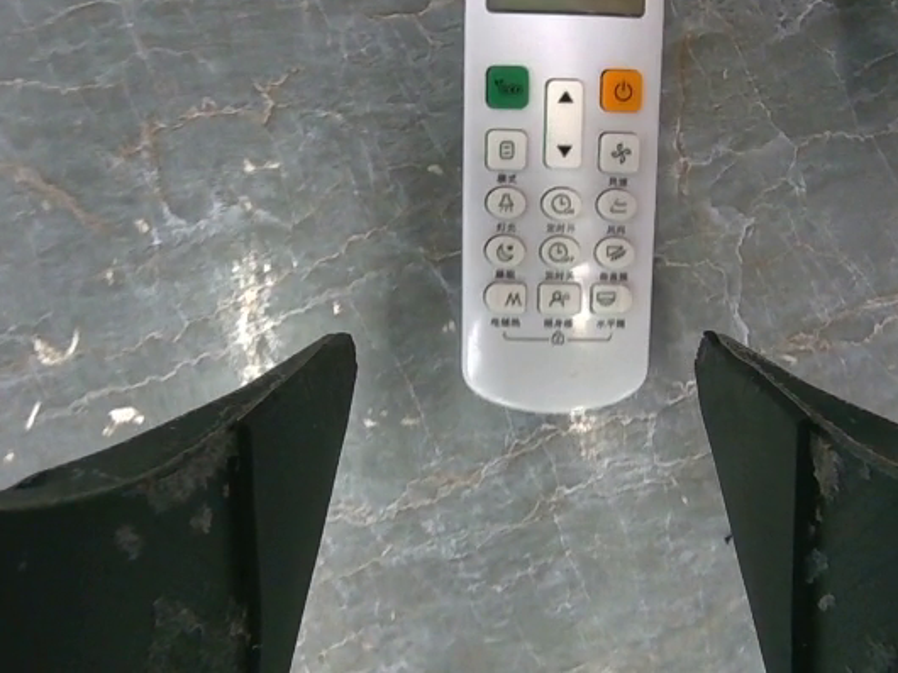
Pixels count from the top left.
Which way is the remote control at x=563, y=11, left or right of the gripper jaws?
right
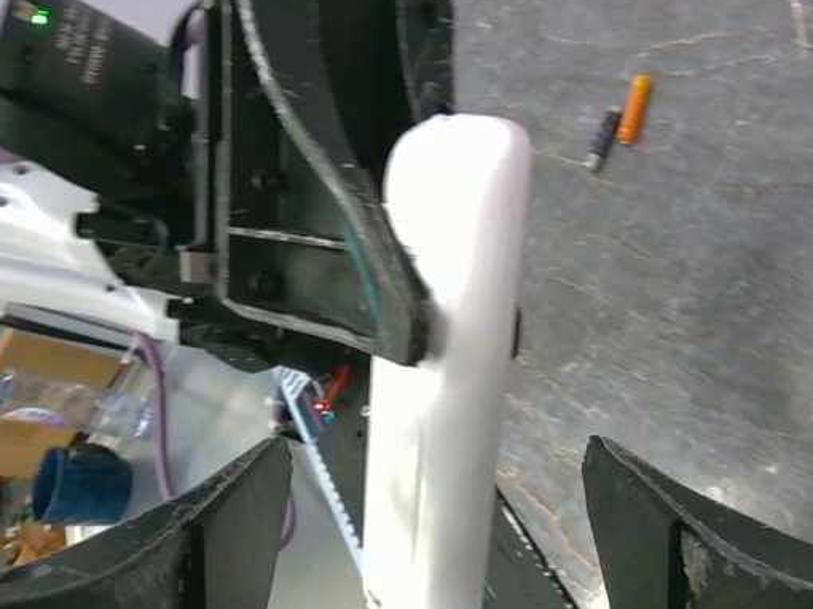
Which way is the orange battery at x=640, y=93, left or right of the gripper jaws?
right
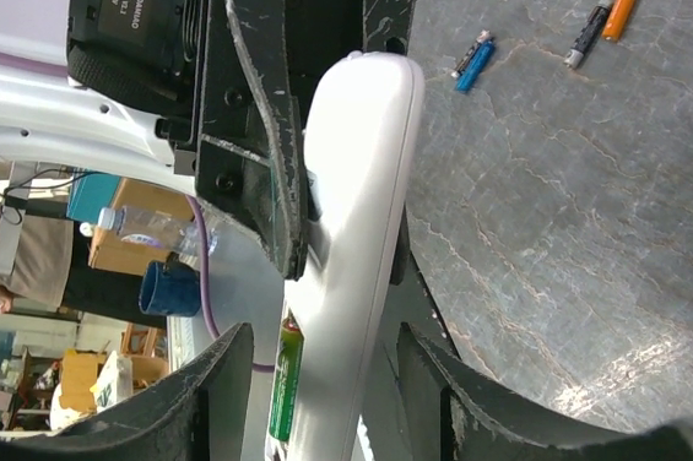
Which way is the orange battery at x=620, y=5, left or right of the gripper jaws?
right
